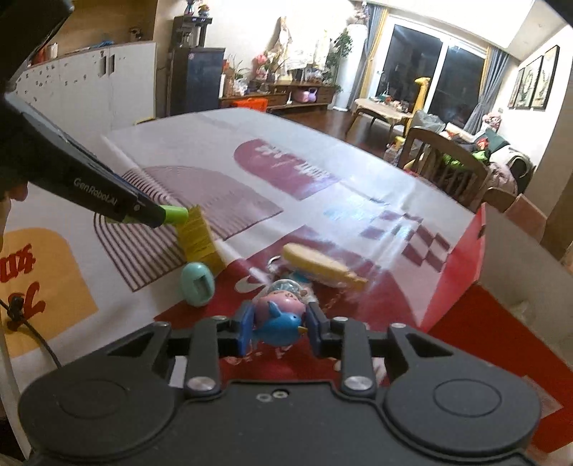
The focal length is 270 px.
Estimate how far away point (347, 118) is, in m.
3.918
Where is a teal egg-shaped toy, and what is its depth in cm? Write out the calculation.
Location: (197, 283)
Edge pixels: (197, 262), (197, 307)
Apparent size = 307 − 262 = 45 px
Physical size ≈ 3.8 cm
Depth = focal length × physical size ÷ apparent size = 270 × 3.8 ÷ 45 = 22.8 cm
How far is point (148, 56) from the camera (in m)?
1.507
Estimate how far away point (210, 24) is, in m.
1.883
